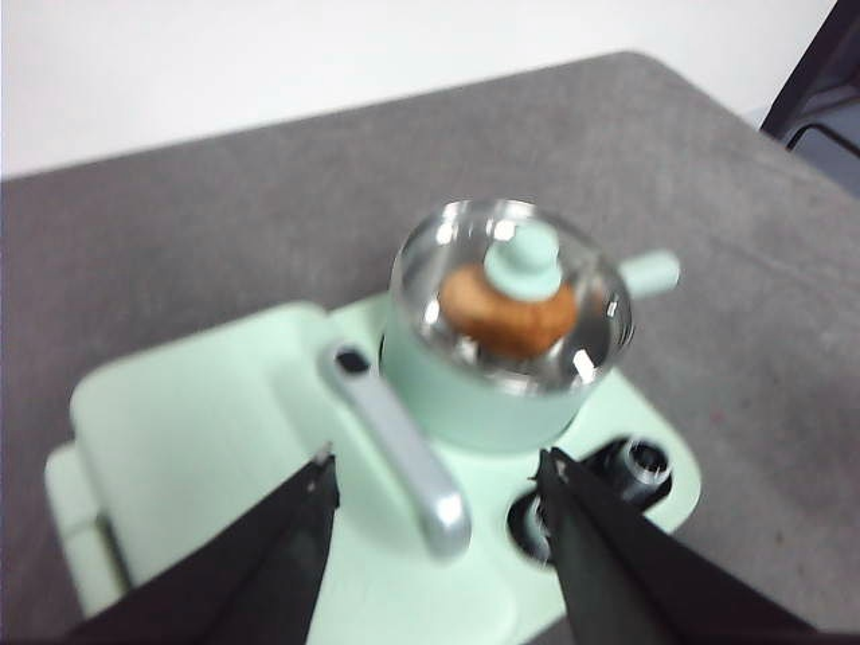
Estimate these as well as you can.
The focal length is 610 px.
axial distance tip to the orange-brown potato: 0.26 m
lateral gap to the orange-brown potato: right 0.04 m
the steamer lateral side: right
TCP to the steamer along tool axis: 0.22 m
